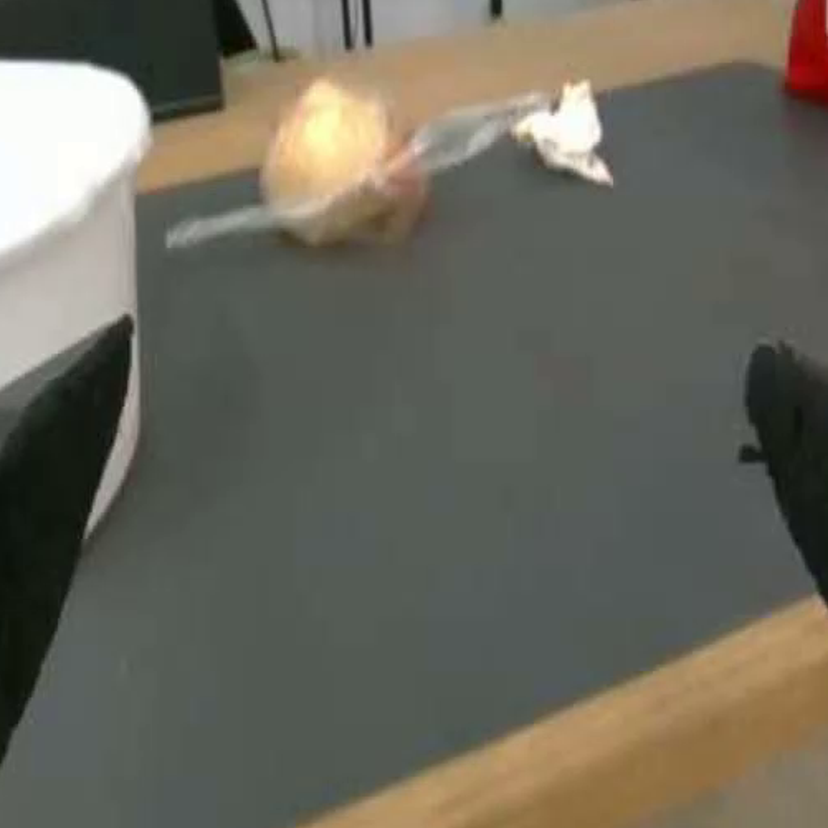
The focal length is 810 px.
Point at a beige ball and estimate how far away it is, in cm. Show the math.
Pixel: (334, 146)
Opposite edges: (273, 141), (423, 203)
Apparent size = sqrt((423 - 273)**2 + (203 - 141)**2) = 162 px
Physical size ~ 8.3 cm
Depth = focal length * physical size / apparent size = 810 * 8.3 / 162 = 41.5 cm
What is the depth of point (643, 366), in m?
0.32
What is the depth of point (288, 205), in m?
0.42
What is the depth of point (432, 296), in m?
0.38
